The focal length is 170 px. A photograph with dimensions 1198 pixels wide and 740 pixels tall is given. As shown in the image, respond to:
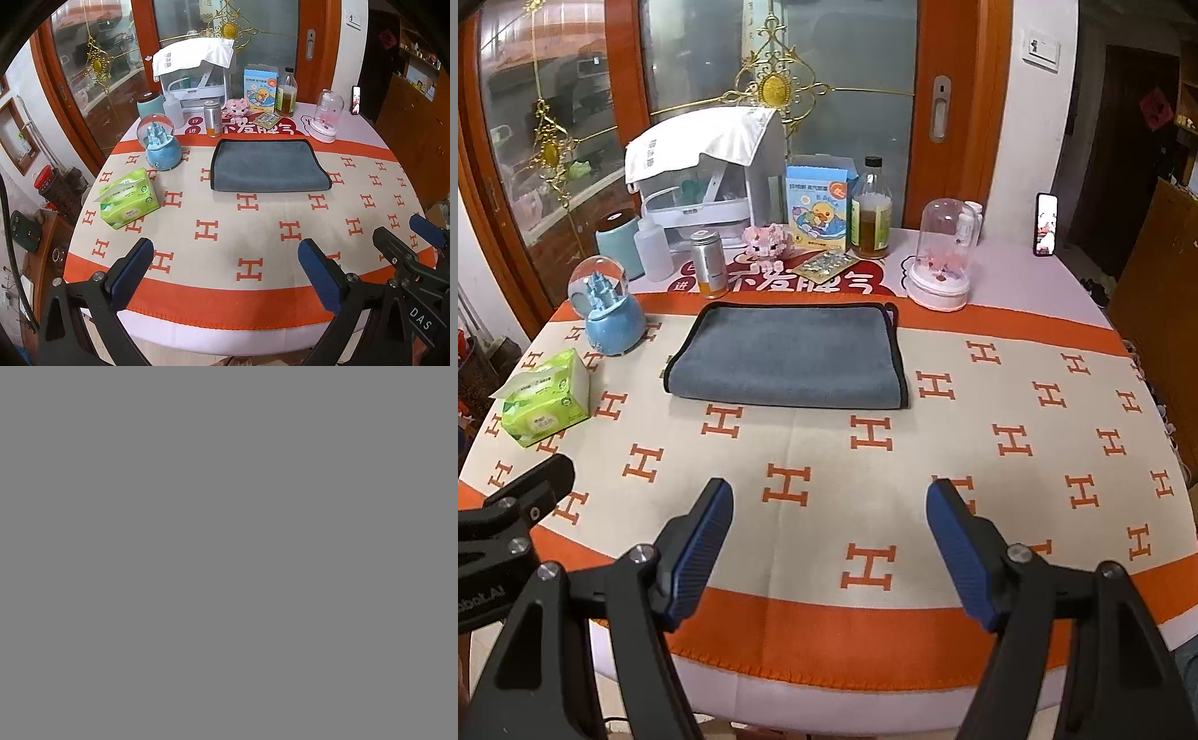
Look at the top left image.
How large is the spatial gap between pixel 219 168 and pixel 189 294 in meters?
0.30

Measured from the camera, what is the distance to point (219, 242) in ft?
1.10

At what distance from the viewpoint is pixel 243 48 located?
23.02 inches

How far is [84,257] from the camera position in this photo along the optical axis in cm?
30.9

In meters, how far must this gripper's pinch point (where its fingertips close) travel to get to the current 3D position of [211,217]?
0.24

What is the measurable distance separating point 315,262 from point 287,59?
87.3 centimetres

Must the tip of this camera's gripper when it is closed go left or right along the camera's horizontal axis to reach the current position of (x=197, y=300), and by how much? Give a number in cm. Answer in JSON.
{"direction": "left", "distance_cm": 4.8}

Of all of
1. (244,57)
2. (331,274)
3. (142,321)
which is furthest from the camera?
(244,57)

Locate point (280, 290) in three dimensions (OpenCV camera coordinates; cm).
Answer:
(10.3, 18.3, 26.8)

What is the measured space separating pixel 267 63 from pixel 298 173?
0.61 metres

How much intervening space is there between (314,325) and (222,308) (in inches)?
7.13

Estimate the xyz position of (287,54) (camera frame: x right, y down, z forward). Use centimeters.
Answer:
(29.8, -63.2, 57.8)

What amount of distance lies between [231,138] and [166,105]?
0.827 feet

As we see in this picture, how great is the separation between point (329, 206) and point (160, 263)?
1.314 feet

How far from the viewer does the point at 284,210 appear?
0.37 meters

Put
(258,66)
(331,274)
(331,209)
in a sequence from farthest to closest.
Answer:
(258,66)
(331,209)
(331,274)

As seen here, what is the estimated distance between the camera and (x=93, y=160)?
3.576 feet

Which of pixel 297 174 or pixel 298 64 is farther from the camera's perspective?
pixel 298 64

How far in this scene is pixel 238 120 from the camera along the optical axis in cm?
58.1

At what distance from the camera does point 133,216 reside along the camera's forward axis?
0.35m

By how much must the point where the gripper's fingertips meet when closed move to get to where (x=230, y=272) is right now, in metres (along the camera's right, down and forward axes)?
(0.012, 0.117, 0.166)

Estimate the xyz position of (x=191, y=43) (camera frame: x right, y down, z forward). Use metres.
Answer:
(-0.114, -0.521, 0.441)

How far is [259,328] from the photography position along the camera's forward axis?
0.23 meters

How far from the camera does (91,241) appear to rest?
337 mm

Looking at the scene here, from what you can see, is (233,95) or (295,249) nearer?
(295,249)

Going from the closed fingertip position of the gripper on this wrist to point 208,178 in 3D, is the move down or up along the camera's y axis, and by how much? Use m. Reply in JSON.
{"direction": "up", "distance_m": 0.066}

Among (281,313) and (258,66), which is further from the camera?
(258,66)
